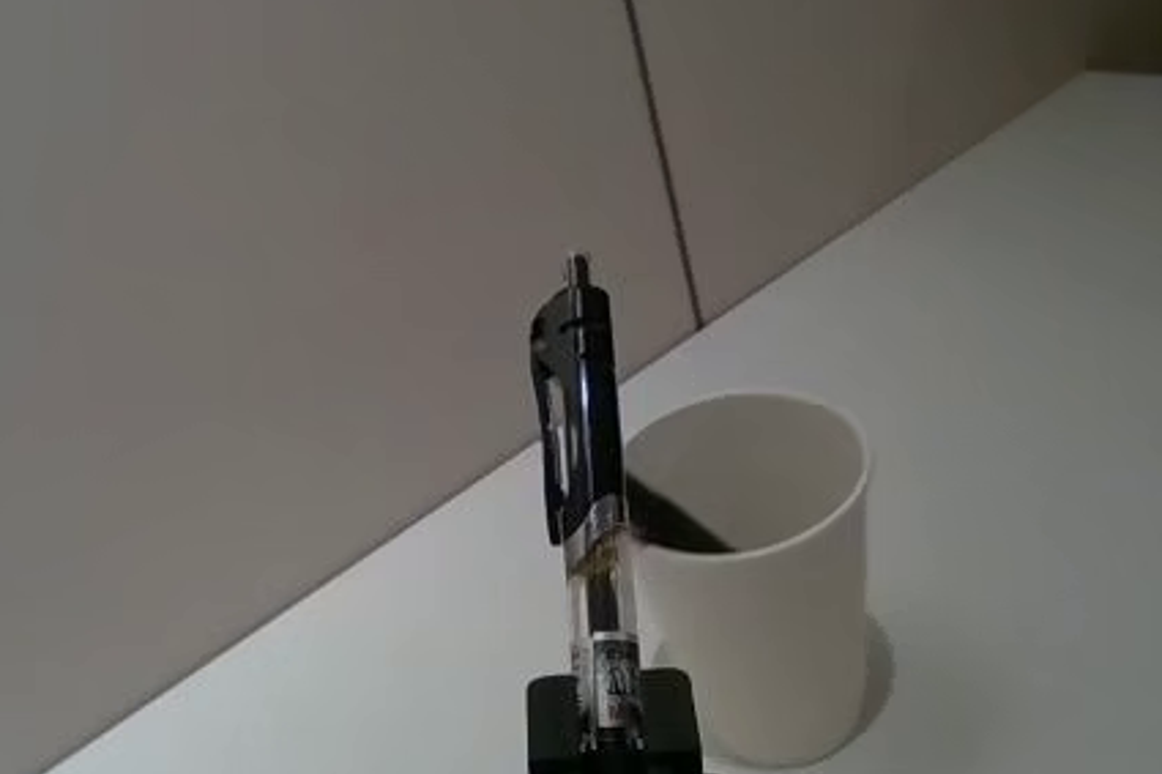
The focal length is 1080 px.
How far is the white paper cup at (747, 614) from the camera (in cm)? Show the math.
Physical size ≈ 12.6 cm
Endpoints: (747, 395), (747, 761)
Apparent size = 761 - 395 = 366 px
Depth = focal length × physical size / apparent size = 1080 × 12.6 / 366 = 37.2 cm
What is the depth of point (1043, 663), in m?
0.39
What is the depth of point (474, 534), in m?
0.53
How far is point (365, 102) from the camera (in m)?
0.48
